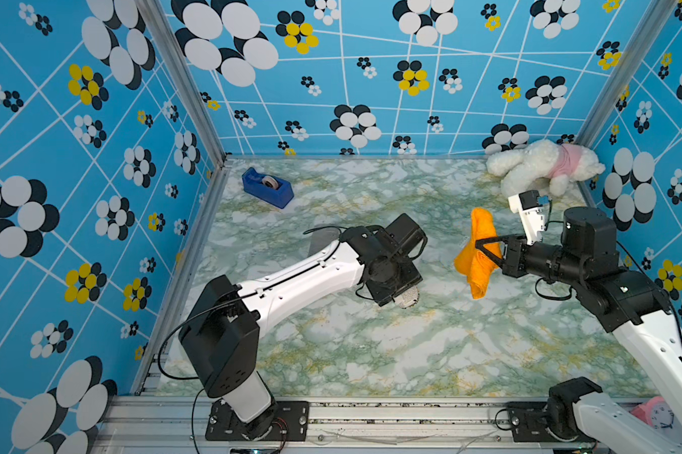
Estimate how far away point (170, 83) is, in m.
0.99
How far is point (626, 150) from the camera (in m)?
1.02
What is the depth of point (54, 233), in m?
0.64
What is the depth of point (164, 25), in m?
0.90
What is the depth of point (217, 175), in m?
1.24
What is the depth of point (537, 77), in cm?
104.5
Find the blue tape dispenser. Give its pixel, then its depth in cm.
(278, 193), 107.2 cm
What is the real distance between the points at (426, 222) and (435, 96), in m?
0.37
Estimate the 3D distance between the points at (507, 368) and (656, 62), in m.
0.81
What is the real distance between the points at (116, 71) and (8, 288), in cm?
46.0
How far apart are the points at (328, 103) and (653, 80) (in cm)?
84.8
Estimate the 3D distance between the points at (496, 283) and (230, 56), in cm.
91.8
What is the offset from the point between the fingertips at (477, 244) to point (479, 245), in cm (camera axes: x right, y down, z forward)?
0.2, 0.1, -1.2
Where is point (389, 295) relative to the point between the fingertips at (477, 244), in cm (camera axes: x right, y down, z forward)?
-16.6, 10.0, 1.0
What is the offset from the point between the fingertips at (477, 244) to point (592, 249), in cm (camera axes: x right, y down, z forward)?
11.5, -1.9, -17.8
